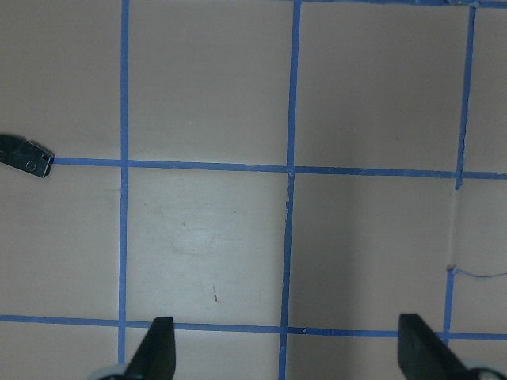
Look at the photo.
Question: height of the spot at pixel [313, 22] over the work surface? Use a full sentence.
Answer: Relative to the work surface, the height of the spot at pixel [313, 22] is 0 mm.

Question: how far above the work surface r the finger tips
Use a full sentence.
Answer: To bring its tips level with the work surface, the hand must descend 375 mm.

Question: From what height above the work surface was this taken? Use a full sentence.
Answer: The lens's height over the work surface is 530 mm.

